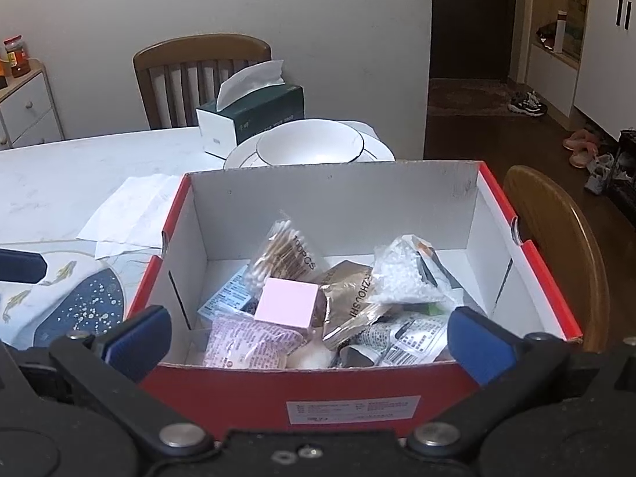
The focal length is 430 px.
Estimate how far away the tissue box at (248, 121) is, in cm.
65.3
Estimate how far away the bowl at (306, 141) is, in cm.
47.1
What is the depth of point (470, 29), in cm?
269.7
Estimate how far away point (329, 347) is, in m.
0.316
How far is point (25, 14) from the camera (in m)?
1.099
